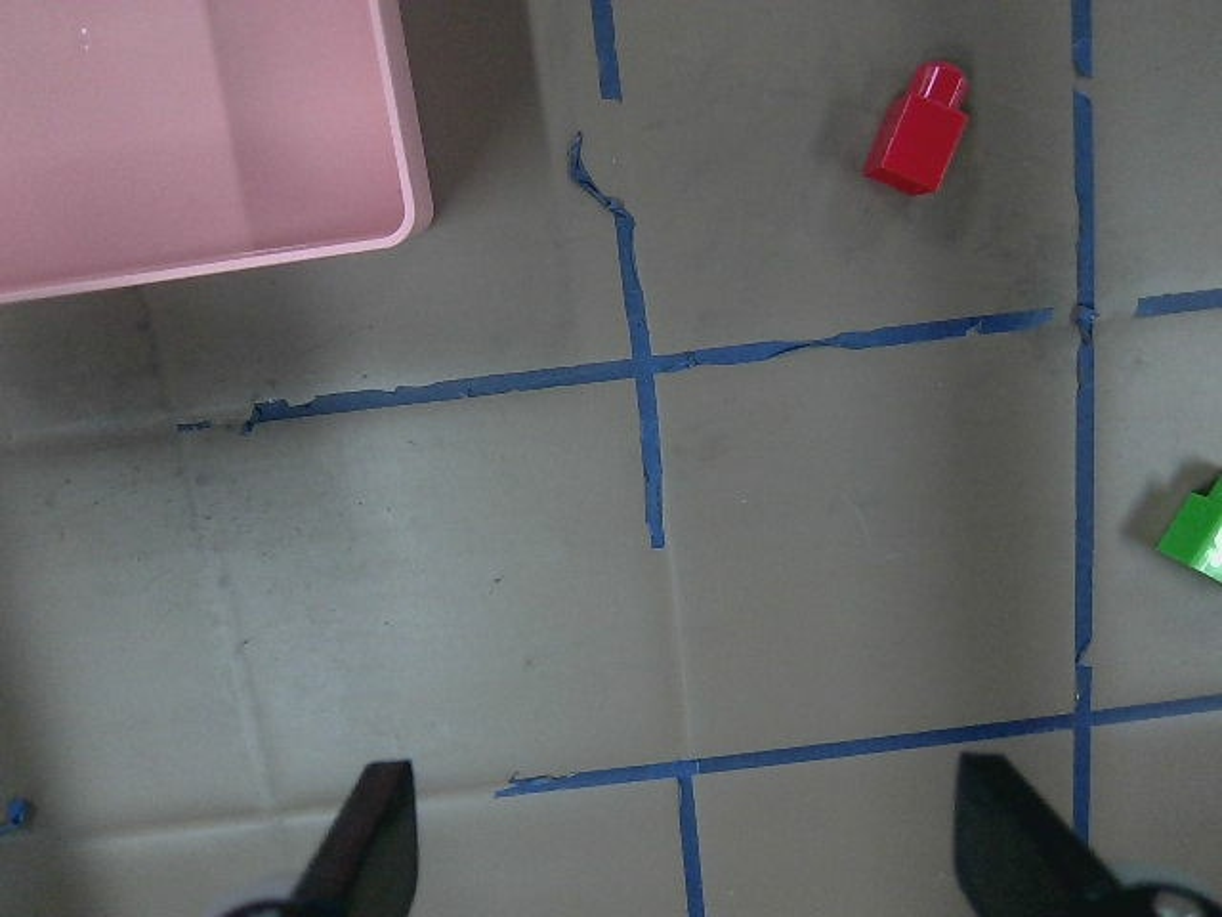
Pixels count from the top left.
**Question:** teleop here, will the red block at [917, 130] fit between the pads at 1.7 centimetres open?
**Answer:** No.

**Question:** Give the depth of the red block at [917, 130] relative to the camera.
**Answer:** 42.3 centimetres.

